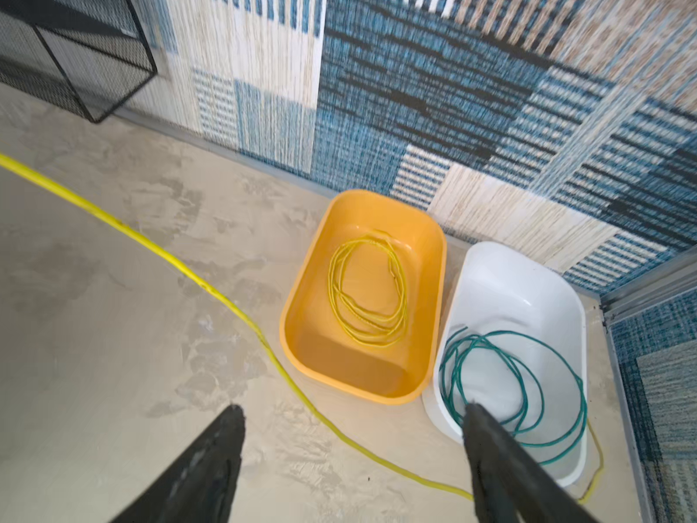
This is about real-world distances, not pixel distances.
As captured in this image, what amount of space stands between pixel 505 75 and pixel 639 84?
0.421 ft

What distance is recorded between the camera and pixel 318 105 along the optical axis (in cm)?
42.2

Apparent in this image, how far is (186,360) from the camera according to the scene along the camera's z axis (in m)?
0.326

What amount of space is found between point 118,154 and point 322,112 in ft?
1.038

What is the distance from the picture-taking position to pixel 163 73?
0.460 metres

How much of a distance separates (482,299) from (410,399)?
0.688 feet

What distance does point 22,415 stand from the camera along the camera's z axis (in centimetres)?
28.0

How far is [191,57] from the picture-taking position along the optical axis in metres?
0.426

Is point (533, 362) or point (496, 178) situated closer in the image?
point (533, 362)

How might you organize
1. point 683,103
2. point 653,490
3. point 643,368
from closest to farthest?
point 683,103 → point 653,490 → point 643,368

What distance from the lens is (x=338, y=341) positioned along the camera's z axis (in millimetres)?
362

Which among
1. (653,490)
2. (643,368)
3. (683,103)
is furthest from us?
(643,368)

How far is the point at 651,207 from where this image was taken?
377 mm

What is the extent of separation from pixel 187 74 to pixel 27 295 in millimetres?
341

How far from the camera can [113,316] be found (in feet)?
1.103

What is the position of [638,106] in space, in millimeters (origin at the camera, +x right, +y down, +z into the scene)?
(311, -156, 307)

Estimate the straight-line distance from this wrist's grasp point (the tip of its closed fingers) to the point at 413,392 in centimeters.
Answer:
21.0

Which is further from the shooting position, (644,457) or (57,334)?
(644,457)

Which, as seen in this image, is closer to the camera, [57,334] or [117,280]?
[57,334]

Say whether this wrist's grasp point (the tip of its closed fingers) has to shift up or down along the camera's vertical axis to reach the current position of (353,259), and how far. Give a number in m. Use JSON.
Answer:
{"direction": "up", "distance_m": 0.053}

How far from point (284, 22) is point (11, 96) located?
1.546 ft

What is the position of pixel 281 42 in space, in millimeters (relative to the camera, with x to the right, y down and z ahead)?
(-86, -263, 376)

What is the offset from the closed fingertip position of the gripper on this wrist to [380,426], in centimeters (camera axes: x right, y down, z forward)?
(3.5, 12.1, 23.0)

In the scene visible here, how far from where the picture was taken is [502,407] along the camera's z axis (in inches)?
14.02

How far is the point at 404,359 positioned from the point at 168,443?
0.256 meters

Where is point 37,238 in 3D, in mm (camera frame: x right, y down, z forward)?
(-378, -27, 366)

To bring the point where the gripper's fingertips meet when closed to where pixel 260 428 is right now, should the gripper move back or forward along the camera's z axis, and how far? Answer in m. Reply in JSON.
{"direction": "forward", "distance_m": 0.211}
